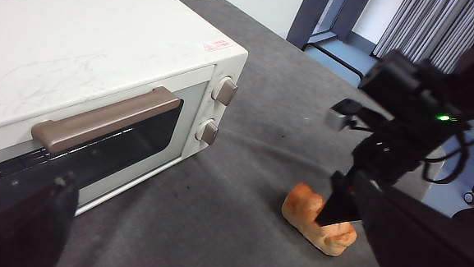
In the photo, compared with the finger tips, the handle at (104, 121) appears higher.
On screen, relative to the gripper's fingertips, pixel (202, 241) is lower.
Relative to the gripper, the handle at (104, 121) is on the left.
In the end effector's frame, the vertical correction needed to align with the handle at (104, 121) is 6.1 cm down.
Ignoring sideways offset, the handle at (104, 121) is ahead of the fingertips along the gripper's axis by 18.2 cm.
